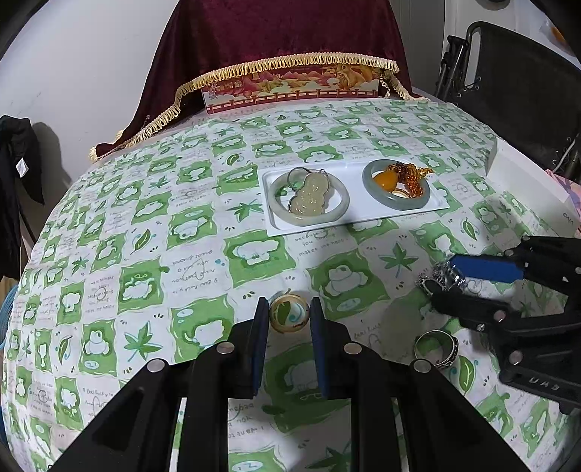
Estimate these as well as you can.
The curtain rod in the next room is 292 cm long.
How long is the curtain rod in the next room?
292 cm
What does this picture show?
It shows black robotic grippers over a table with a leafy green and white cloth, where a white tray holds small objects and grey rings.
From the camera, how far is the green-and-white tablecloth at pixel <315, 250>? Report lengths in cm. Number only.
16.4
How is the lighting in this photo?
Bright and fairly even.
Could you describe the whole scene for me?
A table covered with a green and white leaf-patterned cloth holds a white tray with two round grey rings and some small objects in and around them. Black gripper fingers reach in from the bottom, and another black robotic gripper comes in from the right. Behind the tray there is dark red fabric with gold fringe, and black chairs stand near the table.
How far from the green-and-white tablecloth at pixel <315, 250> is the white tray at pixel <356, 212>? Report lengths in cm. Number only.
5.5
